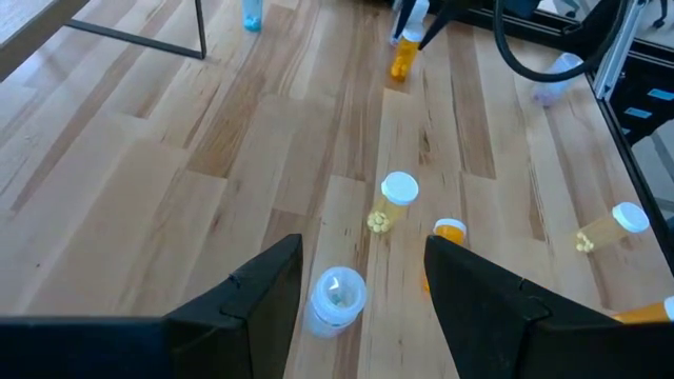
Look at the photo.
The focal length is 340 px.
* **the bluish bottle located at 337,293 lateral offset from the jaws:** 0.011 meters left
* **the bluish bottle located at 337,293 along-axis offset from the fingertips:** 0.081 meters
* **up-down alignment to the bluish bottle located at 337,293, tool frame:** 0.076 meters down
